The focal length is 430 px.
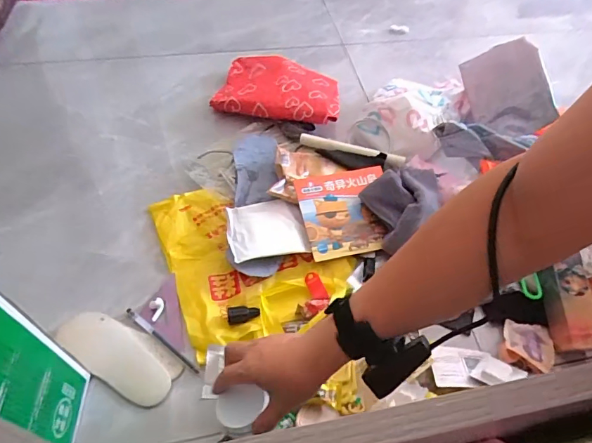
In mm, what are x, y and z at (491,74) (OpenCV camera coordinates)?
(383, -289, 821)

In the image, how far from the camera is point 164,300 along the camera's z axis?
0.610m

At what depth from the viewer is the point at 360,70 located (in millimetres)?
1067

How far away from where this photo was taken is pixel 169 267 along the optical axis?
0.645m

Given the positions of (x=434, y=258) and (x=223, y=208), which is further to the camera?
(x=223, y=208)

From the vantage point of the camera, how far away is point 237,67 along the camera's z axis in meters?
0.957

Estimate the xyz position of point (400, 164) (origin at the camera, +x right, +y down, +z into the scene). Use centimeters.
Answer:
(18.6, -10.2, 76.0)

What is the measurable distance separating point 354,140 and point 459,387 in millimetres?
469

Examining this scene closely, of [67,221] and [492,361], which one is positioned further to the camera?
[67,221]

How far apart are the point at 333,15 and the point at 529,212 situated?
1.029 meters

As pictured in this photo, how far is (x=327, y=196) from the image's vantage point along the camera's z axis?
2.218 feet

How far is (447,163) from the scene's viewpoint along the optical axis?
819 millimetres

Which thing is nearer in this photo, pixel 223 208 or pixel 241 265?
pixel 241 265

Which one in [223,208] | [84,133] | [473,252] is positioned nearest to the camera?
[473,252]

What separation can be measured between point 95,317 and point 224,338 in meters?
0.176

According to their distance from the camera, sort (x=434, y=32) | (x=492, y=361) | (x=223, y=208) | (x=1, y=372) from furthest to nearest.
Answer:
(x=434, y=32) > (x=223, y=208) > (x=492, y=361) > (x=1, y=372)

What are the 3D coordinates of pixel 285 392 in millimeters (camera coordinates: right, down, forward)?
(-11, 172, 438)

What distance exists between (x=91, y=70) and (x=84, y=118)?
21.2cm

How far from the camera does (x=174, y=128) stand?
33.19 inches

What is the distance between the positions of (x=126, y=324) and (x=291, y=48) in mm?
771

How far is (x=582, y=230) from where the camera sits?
0.937ft

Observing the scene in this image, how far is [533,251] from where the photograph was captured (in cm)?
30.9

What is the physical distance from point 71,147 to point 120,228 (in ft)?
0.695
